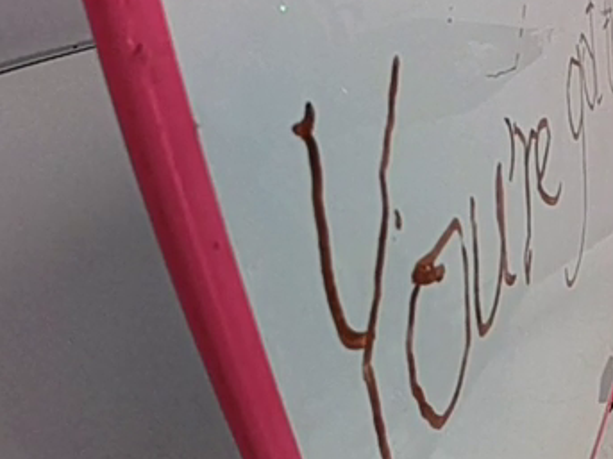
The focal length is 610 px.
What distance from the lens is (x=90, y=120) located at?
41.5 cm

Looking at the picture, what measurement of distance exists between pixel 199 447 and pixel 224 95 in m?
0.238

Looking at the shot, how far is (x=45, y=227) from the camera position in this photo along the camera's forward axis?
33.2 cm

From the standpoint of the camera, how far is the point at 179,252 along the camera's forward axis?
2.39 inches

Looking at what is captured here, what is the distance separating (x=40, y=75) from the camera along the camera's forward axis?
1.436 ft

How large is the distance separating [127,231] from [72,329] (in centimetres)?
7.9

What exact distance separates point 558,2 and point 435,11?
0.325 feet

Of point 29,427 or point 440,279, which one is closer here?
point 440,279

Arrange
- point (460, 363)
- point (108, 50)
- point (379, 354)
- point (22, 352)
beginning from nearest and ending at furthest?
1. point (108, 50)
2. point (379, 354)
3. point (460, 363)
4. point (22, 352)

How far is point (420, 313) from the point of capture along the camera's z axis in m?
0.103

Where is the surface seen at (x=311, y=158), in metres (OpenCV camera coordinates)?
(0.001, -0.009, 0.076)

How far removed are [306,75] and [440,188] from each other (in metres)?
0.042

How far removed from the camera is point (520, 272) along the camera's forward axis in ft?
0.487

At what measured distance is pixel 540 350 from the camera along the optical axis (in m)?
0.171

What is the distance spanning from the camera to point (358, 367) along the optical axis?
8.6cm

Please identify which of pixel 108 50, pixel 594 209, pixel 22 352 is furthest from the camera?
pixel 22 352

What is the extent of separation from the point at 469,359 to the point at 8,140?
0.356 meters

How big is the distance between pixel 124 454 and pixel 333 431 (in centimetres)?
20.3

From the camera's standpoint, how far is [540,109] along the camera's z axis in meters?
0.158

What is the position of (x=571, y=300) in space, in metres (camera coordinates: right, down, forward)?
(0.094, 0.025, 0.201)

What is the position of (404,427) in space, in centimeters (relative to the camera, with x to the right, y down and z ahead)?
(1.7, 3.4, 10.0)

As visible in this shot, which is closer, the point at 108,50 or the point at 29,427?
the point at 108,50

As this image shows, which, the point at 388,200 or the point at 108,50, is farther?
the point at 388,200
